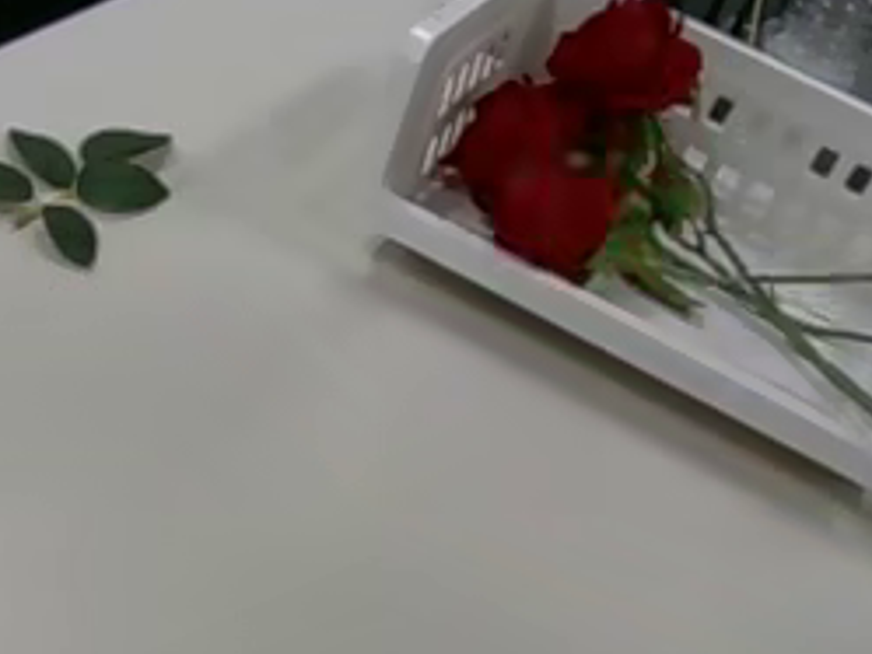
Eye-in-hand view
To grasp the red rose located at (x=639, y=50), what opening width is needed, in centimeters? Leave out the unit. 7.0
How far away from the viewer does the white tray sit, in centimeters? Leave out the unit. 90.2
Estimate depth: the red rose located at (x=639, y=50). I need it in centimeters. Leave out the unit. 79.6
